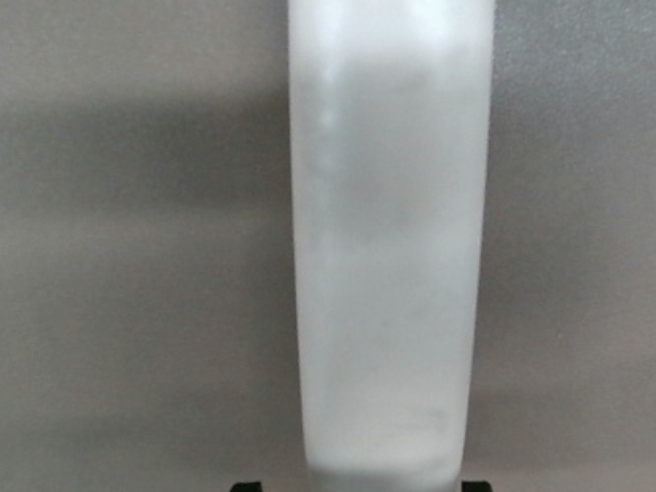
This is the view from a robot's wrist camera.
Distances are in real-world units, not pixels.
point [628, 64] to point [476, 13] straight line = 6.2 cm
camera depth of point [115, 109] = 17.7 cm
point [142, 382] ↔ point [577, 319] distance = 13.4 cm
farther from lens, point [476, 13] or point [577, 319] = point [577, 319]
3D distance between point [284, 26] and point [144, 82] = 4.1 cm
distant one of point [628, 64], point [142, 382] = point [142, 382]
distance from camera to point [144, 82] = 17.4 cm
